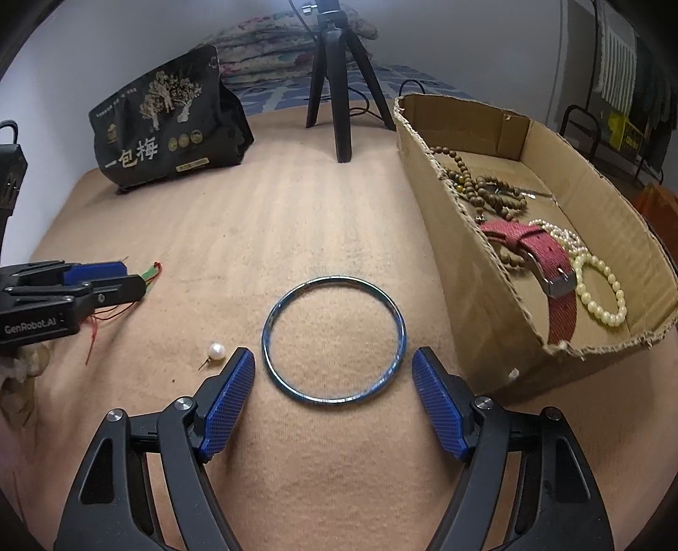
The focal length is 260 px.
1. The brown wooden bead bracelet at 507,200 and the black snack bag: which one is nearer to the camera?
brown wooden bead bracelet
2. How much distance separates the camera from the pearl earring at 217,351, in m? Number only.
0.122
